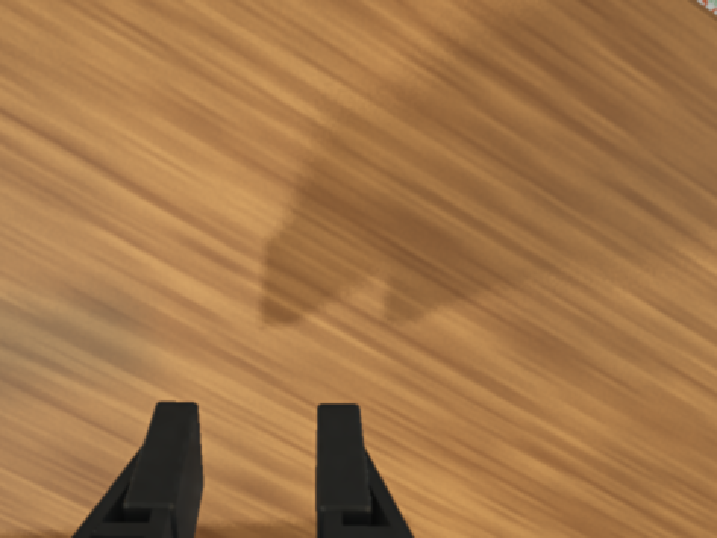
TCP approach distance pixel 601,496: 38 millimetres
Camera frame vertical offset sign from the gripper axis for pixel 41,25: up
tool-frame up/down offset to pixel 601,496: 48 millimetres down
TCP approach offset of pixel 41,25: 53 millimetres
